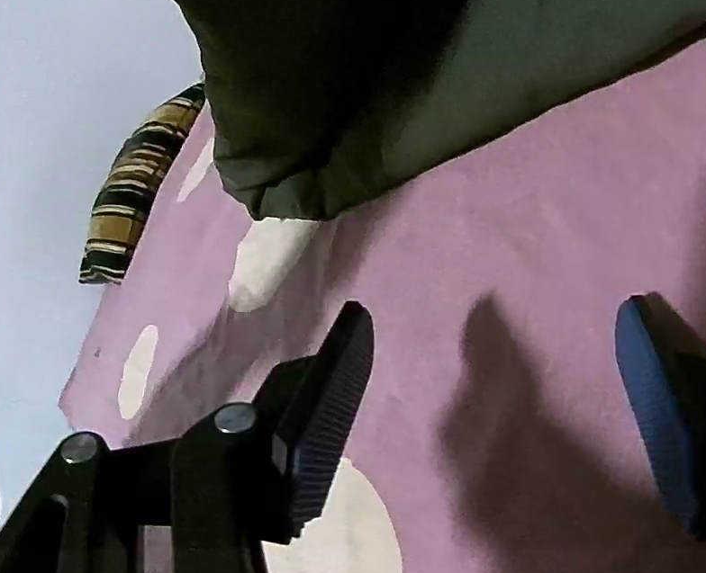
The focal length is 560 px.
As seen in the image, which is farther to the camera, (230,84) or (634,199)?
(230,84)

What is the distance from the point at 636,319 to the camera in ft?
0.317

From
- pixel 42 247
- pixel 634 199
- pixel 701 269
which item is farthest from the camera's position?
pixel 42 247

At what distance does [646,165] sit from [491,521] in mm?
100

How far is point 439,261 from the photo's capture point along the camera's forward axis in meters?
0.184

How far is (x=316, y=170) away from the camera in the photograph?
0.269 m

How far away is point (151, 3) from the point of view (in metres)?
1.276

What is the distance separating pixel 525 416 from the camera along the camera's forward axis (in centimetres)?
13.1

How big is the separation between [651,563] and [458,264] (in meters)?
0.111

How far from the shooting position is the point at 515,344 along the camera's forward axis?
0.143m

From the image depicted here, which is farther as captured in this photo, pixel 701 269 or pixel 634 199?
pixel 634 199

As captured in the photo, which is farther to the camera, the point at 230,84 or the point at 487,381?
the point at 230,84

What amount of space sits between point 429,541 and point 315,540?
0.057 m

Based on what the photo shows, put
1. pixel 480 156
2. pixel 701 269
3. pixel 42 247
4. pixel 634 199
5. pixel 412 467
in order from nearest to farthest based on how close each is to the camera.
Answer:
pixel 701 269, pixel 634 199, pixel 412 467, pixel 480 156, pixel 42 247

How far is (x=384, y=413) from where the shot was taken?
0.585 ft

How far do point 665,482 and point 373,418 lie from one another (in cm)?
11.6

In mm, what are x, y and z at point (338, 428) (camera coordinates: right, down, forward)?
(-4, 27, 103)

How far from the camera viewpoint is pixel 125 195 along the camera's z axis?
35.34 inches

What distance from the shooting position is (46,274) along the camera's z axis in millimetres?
1158

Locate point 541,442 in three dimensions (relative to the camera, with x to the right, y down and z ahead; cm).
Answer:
(4.3, 3.9, 12.4)

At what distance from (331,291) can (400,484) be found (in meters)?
0.098

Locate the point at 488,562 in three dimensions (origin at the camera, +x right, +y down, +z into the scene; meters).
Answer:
(0.028, 0.070, 0.122)

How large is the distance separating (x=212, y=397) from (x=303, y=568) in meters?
0.141
